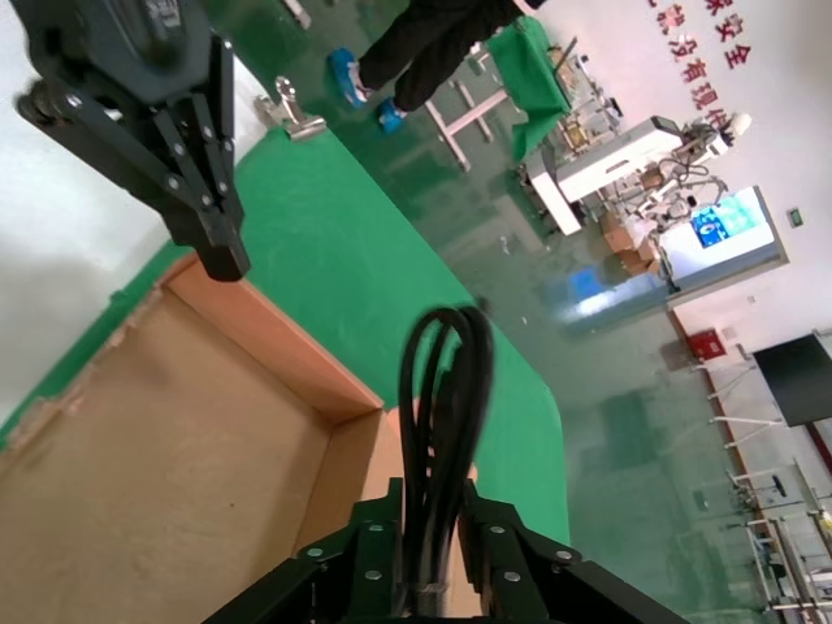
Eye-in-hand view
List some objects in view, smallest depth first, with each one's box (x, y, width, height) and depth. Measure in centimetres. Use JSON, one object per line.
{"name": "brown cardboard box", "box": [0, 260, 402, 364], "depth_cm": 32.9}
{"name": "green cloth", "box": [237, 130, 331, 411], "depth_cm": 51.5}
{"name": "metal clamp", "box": [254, 77, 74, 65], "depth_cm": 54.9}
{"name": "blue shoe", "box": [329, 48, 43, 61], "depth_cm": 257.2}
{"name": "blue shoe", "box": [378, 98, 29, 36], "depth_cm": 282.5}
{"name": "green cloth", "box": [488, 16, 83, 145], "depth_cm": 286.8}
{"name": "black television screen", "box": [754, 335, 78, 91], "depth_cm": 517.5}
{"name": "brown cardboard box", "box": [599, 212, 35, 42], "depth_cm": 572.2}
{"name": "brown cardboard box", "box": [637, 238, 19, 25], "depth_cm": 578.2}
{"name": "brown cardboard box", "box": [618, 250, 42, 27], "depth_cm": 583.7}
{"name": "red box", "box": [688, 329, 39, 31], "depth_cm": 592.4}

